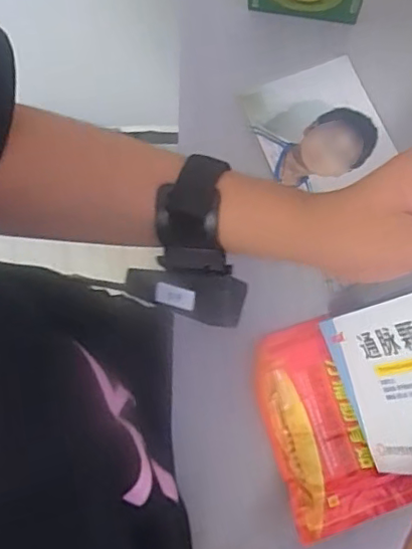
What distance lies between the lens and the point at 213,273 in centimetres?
34.6

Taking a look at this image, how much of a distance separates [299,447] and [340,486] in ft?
0.117

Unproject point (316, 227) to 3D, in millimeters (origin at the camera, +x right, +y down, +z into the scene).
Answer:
(62, -27, 312)

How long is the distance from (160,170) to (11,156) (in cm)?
8.0

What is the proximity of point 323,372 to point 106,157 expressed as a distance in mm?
222

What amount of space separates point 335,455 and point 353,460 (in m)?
0.013

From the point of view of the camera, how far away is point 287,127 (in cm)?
45.1

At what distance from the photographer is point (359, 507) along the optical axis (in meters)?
0.405

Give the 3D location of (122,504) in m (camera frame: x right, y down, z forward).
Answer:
(-0.040, 0.115, 0.330)

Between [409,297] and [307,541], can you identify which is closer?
[409,297]

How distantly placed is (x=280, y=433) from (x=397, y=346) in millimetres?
117

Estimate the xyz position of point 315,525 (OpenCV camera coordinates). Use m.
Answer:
(0.075, 0.162, 0.405)

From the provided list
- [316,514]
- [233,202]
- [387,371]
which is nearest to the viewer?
[233,202]

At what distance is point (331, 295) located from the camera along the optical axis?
438 millimetres

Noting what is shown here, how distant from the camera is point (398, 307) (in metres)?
0.338

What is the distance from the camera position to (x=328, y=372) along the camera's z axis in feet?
1.402

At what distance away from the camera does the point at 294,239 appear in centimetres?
31.9

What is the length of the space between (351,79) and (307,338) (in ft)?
0.701

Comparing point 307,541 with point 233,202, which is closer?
point 233,202

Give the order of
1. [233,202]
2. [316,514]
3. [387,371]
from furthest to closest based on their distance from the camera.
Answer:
[316,514] → [387,371] → [233,202]

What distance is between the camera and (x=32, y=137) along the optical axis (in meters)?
0.323

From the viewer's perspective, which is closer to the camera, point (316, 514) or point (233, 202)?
point (233, 202)

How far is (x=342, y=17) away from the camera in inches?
17.78
